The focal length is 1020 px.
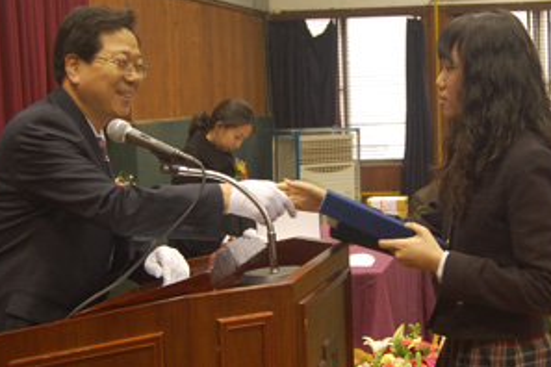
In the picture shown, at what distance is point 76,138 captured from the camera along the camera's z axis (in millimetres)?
1957

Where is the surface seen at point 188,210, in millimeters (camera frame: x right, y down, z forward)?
(-158, 49, 1875)

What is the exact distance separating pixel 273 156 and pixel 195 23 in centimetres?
230

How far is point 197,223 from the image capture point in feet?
6.25

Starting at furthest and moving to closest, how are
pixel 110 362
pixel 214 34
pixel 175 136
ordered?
pixel 214 34, pixel 175 136, pixel 110 362

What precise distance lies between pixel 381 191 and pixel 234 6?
8.10ft

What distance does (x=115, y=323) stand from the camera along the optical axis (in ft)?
5.32

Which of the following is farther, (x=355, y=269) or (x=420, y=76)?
(x=420, y=76)

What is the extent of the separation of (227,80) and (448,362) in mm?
7413

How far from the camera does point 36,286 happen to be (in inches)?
73.8

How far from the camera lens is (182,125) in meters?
7.80

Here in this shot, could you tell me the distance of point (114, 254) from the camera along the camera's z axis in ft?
7.06

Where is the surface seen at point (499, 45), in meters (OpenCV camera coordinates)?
(0.43, -0.26, 1.90)

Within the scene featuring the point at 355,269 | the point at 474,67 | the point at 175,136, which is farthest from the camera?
the point at 175,136

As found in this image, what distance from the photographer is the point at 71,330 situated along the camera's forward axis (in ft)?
5.36

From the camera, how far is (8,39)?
5.66 m

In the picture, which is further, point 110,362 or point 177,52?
point 177,52

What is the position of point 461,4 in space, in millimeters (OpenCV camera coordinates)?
(1879, -1816, 10183)

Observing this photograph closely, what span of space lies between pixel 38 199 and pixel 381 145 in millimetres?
8931

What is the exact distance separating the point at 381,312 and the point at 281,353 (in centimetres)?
308

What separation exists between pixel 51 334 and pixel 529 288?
831mm

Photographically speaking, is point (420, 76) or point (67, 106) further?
point (420, 76)

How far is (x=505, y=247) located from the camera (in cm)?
191
